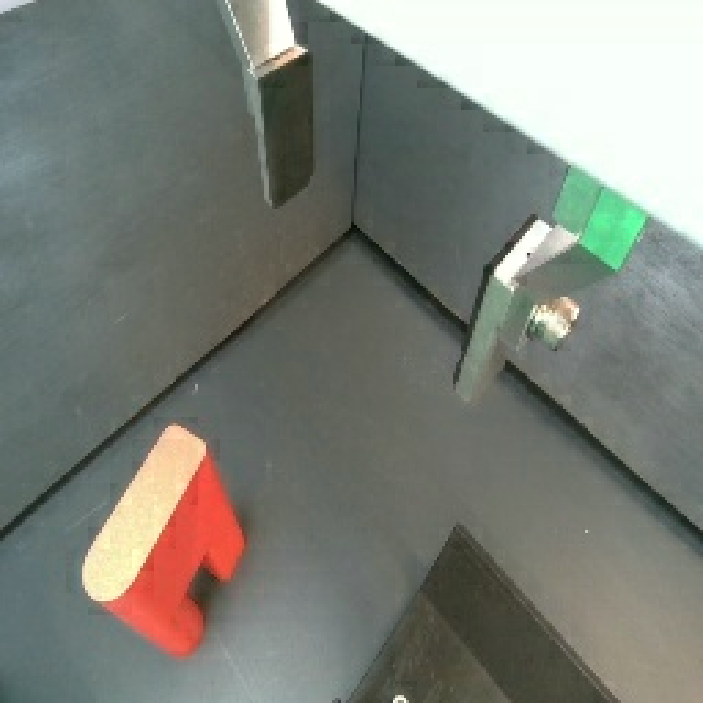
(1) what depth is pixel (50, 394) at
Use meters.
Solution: Around 0.288 meters.
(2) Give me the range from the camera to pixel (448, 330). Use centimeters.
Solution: I'd estimate 36.1 centimeters.
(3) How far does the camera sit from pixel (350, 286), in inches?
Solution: It's about 15.2 inches away.
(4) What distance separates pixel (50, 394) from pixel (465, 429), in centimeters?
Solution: Best guess: 29.1 centimeters.
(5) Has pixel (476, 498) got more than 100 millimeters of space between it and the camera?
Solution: Yes.
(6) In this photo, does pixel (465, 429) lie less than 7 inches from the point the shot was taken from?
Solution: No.
